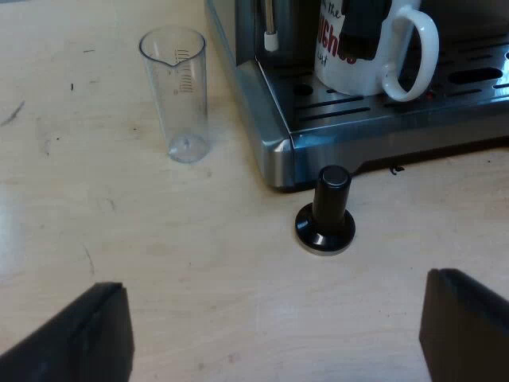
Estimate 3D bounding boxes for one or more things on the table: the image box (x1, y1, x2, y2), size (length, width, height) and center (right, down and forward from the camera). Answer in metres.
1. black coffee tamper: [295, 166, 356, 256], [0.048, 0.036, 0.070], [0.057, 0.017, 0.371] m

